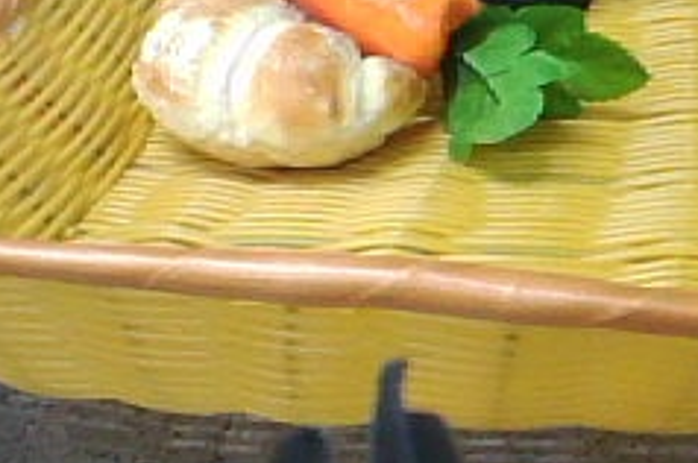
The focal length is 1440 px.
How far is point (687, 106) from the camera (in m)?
0.477
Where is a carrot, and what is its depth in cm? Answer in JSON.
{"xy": [400, 4], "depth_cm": 46.7}
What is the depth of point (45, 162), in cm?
43.5
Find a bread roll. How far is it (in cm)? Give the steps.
Location: (250, 83)
Opposite edges: (153, 24), (373, 148)
Size in the image = sqrt((373 - 153)^2 + (148 - 24)^2) = 253 px
Physical size ≈ 7.8 cm
Distance from the camera = focal length * physical size / size in the image = 1440 * 7.8 / 253 = 44.4 cm
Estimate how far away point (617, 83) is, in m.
0.458
